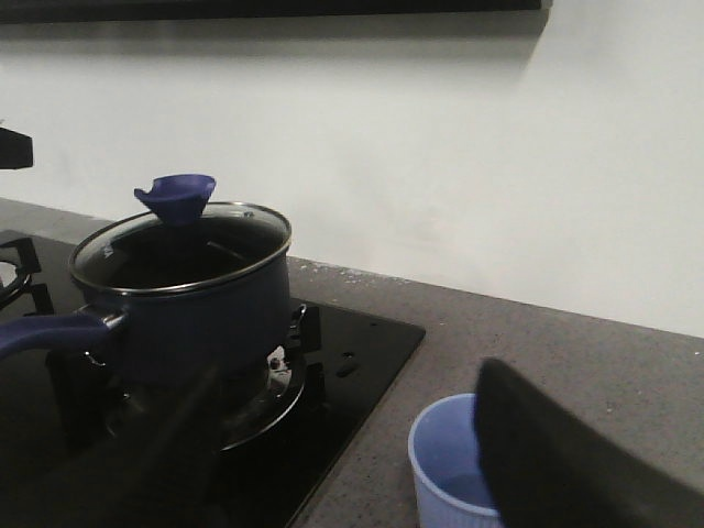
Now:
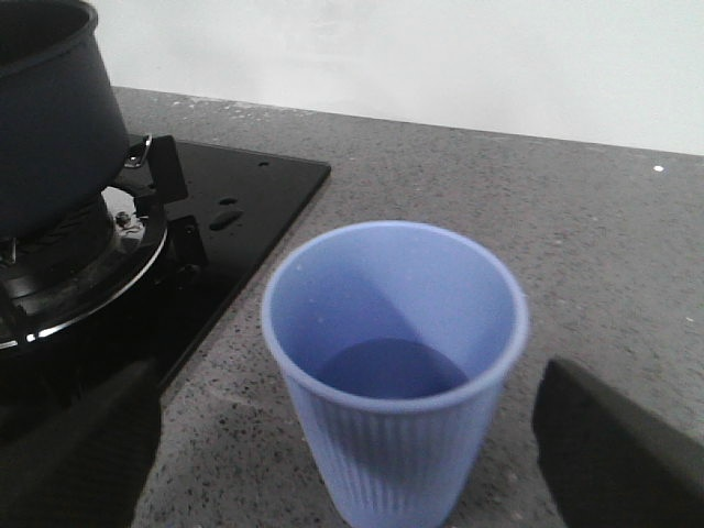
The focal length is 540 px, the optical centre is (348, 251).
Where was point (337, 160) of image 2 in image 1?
[429, 324]
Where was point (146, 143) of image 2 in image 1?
[302, 311]
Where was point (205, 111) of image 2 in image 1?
[326, 275]
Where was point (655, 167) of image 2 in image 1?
[693, 352]
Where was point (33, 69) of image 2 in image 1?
[258, 277]
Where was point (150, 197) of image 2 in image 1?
[296, 348]
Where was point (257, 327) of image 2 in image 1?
[373, 457]
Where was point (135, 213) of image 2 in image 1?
[283, 359]
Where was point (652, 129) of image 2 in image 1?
[690, 319]
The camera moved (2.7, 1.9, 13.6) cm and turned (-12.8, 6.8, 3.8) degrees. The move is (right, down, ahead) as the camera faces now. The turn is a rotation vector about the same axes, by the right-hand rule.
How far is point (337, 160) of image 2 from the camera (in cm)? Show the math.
Match in image 1: (429, 324)
Lens distortion: small
Without the rotation = (429, 324) rotated by (12.8, -6.8, -3.8) degrees = (364, 199)
Disparity in y = 199 − 160 = 39 px
Pixels from centre = 199 − 251 = -52 px
Depth = (focal length × move down − pixels from centre × move ahead) ÷ disparity = (540 × 1.9 − (-52) × 13.6) ÷ 39 = (1026 − (-707.2)) ÷ 39 = 1733.2 ÷ 39 = 44.4 cm
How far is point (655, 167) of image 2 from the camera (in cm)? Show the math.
Match in image 1: (693, 352)
Lens distortion: small
Without the rotation = (693, 352) rotated by (12.8, -6.8, -3.8) degrees = (607, 208)
Disparity in x = 607 − 655 = -48 px
Pixels from centre = 607 − 348 = 259 px
Depth = (focal length × move right − pixels from centre × move ahead) ÷ disparity = (540 × 2.7 − 259 × 13.6) ÷ (-48) = (1458 − 3522.4) ÷ (-48) = -2064.4 ÷ (-48) = 43.0 cm
